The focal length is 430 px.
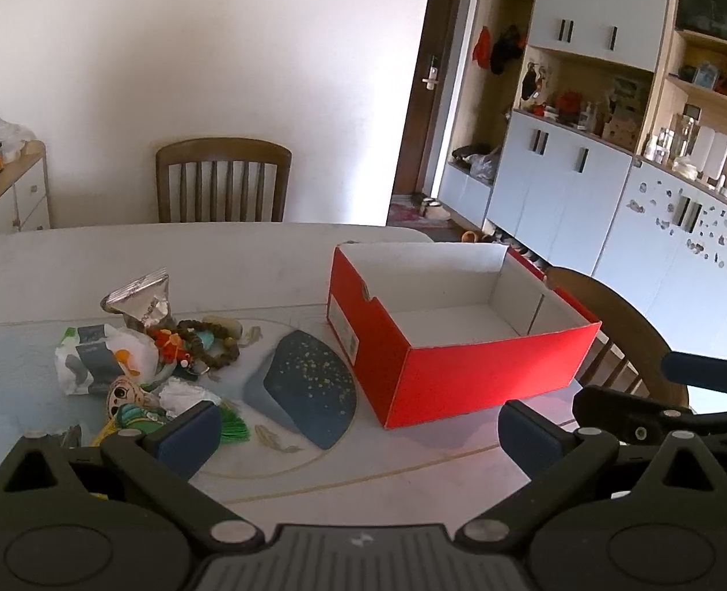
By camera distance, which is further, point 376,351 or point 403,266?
point 403,266

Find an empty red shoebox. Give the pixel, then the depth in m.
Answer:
[480,373], 0.420 m

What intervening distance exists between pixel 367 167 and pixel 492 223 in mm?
1541

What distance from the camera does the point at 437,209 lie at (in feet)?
10.435

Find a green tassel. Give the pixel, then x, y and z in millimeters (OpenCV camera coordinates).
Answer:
[233, 428], at (-123, 125, 380)

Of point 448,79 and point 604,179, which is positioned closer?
point 604,179

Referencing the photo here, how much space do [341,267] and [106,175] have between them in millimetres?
1120

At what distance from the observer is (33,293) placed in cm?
49.6

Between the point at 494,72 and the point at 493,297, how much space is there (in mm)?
2854

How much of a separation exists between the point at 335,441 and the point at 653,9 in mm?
2360

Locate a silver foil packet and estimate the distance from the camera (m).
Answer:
(141, 301), 0.444 m

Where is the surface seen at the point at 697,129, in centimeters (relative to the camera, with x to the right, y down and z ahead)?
(160.7, -81.0, 148.9)

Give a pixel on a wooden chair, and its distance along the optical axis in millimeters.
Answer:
[221,180], 1359 millimeters

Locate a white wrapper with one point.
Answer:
(95, 359)

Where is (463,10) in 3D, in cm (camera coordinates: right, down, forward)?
(74.7, -214.7, 266.0)

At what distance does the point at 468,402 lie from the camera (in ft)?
1.449

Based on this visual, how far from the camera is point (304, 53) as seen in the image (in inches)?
48.67

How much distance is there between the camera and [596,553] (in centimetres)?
4.9

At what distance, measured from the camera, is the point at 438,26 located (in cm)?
275.1

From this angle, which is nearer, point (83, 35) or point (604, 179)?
point (83, 35)

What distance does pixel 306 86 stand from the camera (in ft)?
4.265

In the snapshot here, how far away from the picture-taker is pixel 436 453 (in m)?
0.402
